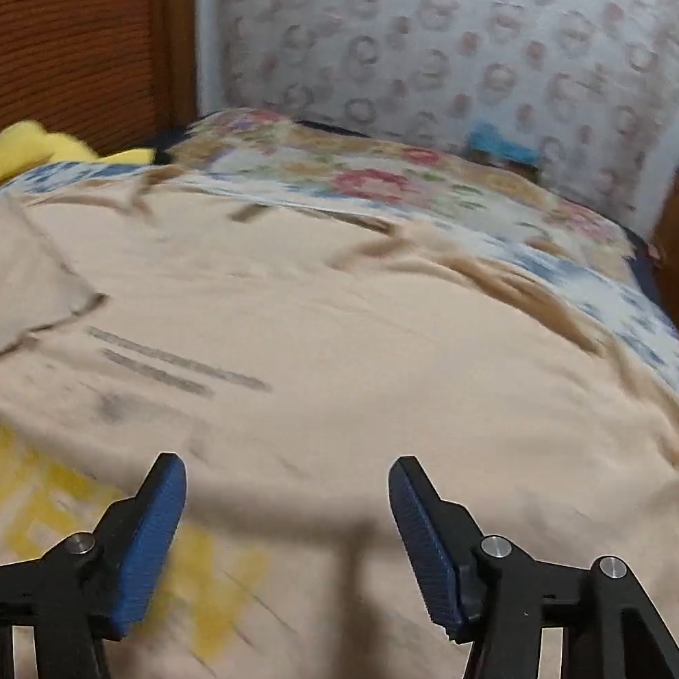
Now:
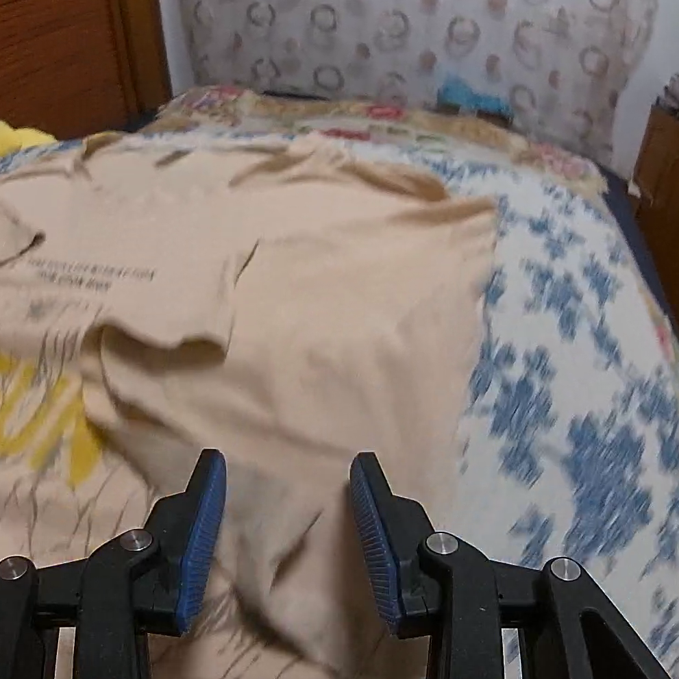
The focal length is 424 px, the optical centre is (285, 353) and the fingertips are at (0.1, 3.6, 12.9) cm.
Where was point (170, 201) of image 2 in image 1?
[262, 276]
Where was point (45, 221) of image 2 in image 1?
[104, 275]
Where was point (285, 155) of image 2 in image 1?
[396, 241]
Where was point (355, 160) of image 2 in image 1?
[461, 254]
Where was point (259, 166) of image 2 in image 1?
[362, 246]
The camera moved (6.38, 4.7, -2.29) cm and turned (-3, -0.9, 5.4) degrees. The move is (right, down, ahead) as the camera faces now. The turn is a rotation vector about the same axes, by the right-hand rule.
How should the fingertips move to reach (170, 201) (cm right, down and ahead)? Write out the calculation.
Match in image 1: (262, 276)
Lens distortion: too large to triangulate
Estimated depth ≈ 26.8 cm
Right of the camera ≈ -7.8 cm
Down from the camera ≈ -10.4 cm
Offset = (right, down, depth) − fingertips = (-7.8, -10.4, 26.8) − (0.1, 3.6, 12.9) = (-7.9, -14.0, 13.9) cm
Between the fingers? no
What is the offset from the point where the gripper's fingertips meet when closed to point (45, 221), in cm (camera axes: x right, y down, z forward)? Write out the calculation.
Match in image 1: (104, 275)
Lens distortion: too large to triangulate
Estimated depth ≈ 27.3 cm
Right of the camera ≈ -18.2 cm
Down from the camera ≈ -10.0 cm
Offset = (right, down, depth) − fingertips = (-18.2, -10.0, 27.3) − (0.1, 3.6, 12.9) = (-18.3, -13.6, 14.4) cm
Between the fingers? no
